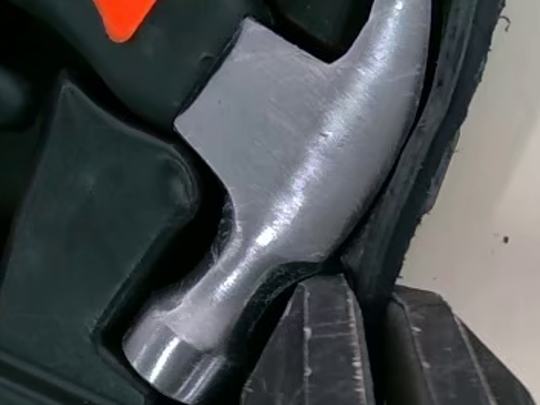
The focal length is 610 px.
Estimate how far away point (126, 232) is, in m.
0.12
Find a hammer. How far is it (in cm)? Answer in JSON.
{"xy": [302, 135], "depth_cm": 10.3}
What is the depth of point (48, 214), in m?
0.12
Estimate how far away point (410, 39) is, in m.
0.10
